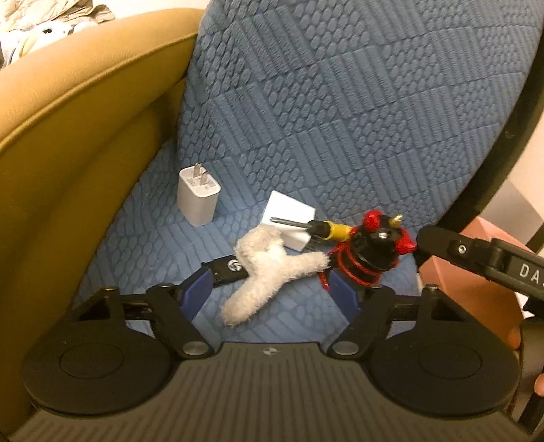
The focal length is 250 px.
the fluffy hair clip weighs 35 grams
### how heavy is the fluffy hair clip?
35 grams

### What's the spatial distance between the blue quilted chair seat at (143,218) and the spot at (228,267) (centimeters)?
9.5

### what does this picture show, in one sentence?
it shows a black gripper in front of a quilted seat-like surface with a handful of small objects scattered on it.

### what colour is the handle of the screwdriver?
yellow and black

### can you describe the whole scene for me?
a few small items are lying on a blue-grey quilted cover, including a fluffy pale clip, a screwdriver, a couple of white box-like things and a black and red round object. a mustard-coloured padded edge runs up the left side and there's a terracotta-coloured surface over on the right. the black gripper fingers show along the bottom of the view.

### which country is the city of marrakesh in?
marrakesh is in morocco.

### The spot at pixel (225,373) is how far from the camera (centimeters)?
5.1

